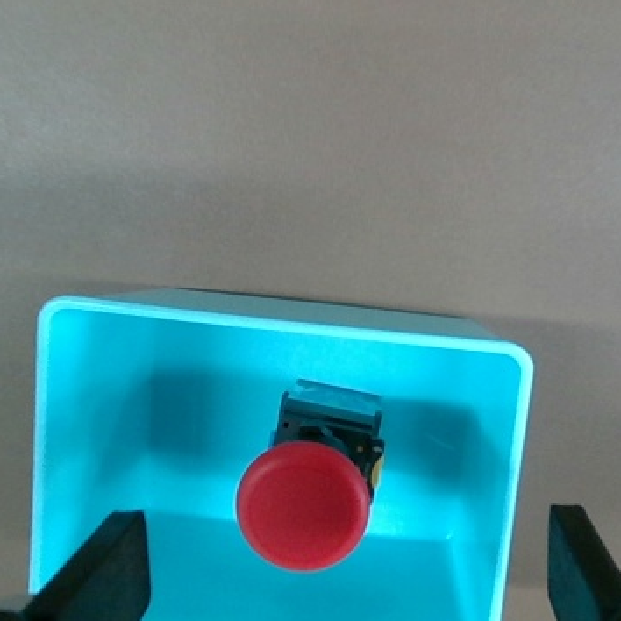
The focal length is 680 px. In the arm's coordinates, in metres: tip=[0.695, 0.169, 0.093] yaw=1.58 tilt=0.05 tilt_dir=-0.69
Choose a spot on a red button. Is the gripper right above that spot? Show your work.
Red button: at (302, 495)
Going straight down, the gripper lands at: (361, 475)
Error right in the picture ≈ -0.016 m
Error up in the picture ≈ -0.004 m
Picture right, in the arm's axes = (cos(yaw), sin(yaw)) = (cos(1.58), sin(1.58)) = (-0.009, 1.000)
Picture up, in the arm's axes = (-sin(yaw), cos(yaw)) = (-1.000, -0.009)
Move = error right * picture right + error up * picture up = -0.016 * (-0.009, 1.000) + (-0.004) * (-1.000, -0.009) = (0.004, -0.016) m
New position = tip + move = (0.695, 0.169) + (0.004, -0.016) = (0.699, 0.153) m
Length of the move = sqrt(0.004^2 + (-0.016)^2) = 0.016 m
Lined up (within 0.02 m)? 0.016 < 0.02, so yes
